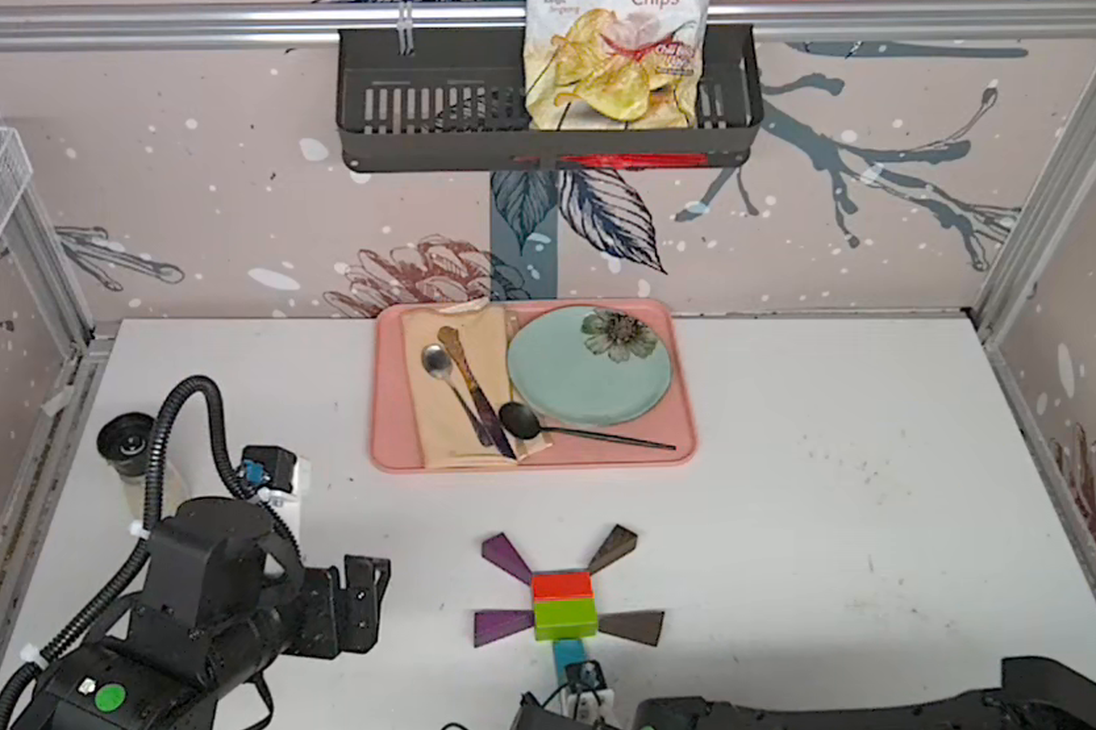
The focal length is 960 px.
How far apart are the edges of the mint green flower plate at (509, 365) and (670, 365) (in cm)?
19.6
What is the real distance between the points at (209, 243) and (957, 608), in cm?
94.0
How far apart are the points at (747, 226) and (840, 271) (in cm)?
15.1
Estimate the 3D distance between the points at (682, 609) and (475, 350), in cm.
41.2
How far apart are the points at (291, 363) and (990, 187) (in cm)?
86.7
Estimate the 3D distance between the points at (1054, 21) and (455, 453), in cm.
74.6
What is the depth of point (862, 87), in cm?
102.9
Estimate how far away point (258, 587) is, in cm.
57.7
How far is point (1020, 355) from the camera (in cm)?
124.5
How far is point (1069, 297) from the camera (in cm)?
117.8
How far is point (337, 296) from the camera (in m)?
1.249
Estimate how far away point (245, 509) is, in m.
0.587
